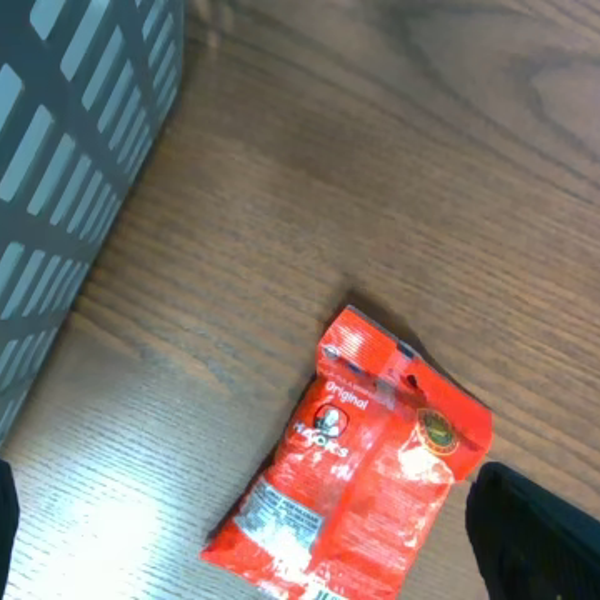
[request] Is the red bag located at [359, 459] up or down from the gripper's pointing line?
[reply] down
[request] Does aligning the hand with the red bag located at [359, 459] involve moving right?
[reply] yep
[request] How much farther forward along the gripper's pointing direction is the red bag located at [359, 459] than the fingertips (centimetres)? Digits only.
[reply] 15.3
